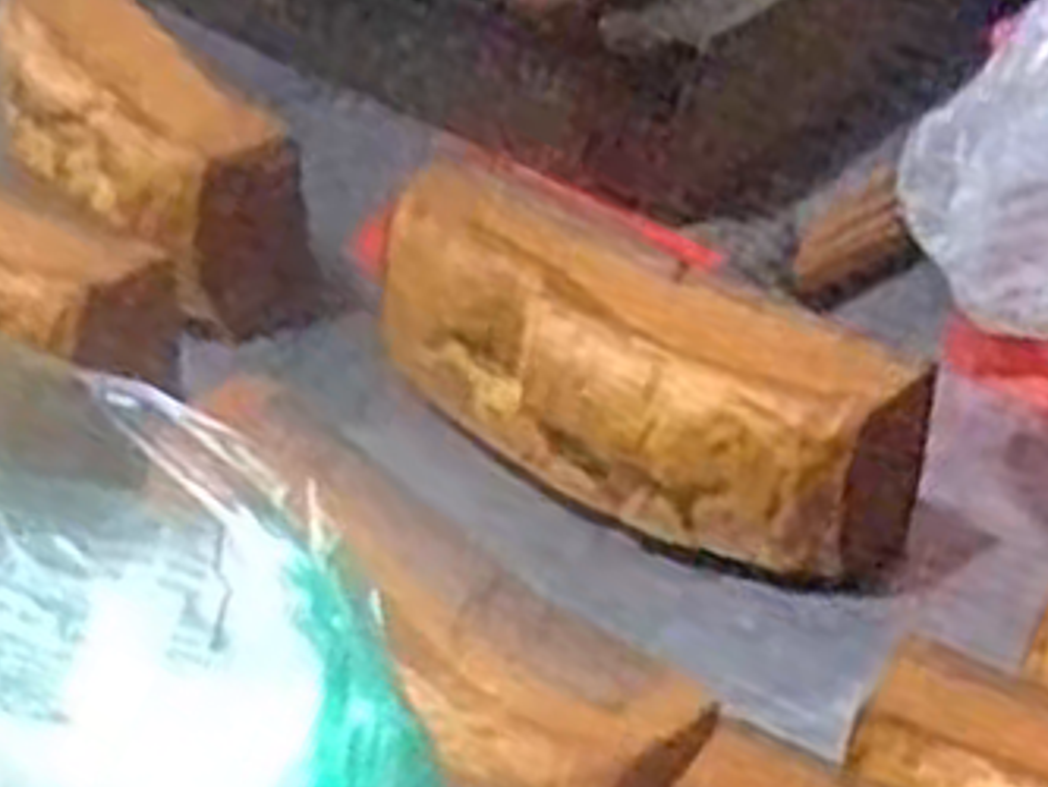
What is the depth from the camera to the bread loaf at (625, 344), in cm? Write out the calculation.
Opposite edges: (382, 265), (915, 511)
Physical span parallel to the image plane: about 21.5 cm
Span in the image = sqrt((915 - 382)^2 + (511 - 265)^2) = 587 px
Focal length: about 2190 px
Depth = focal length * physical span / span in the image = 2190 * 21.5 / 587 = 80.2 cm
